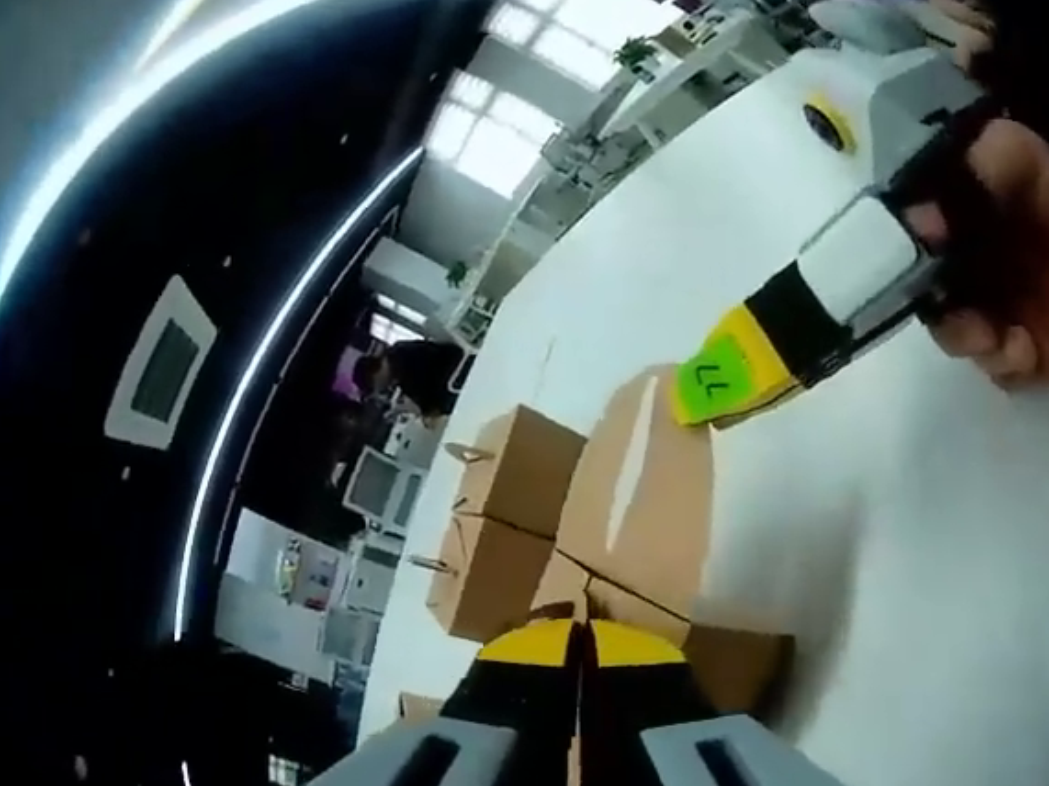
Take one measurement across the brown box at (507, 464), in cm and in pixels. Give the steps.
Actual size ≈ 9.3 cm
Endpoints: (491, 519), (525, 409)
Size in pixels = sqrt((525 - 491)^2 + (519 - 409)^2) = 115 px
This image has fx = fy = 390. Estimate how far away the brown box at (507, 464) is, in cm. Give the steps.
Distance from the camera = focal length * actual size / size in pixels = 390 * 9.3 / 115 = 31.5 cm
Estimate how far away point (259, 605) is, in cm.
327.4
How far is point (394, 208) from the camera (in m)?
4.663
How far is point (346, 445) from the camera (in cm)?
449.1
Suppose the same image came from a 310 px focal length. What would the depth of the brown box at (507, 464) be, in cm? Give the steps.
Distance from the camera = focal length * actual size / size in pixels = 310 * 9.3 / 115 = 25.1 cm
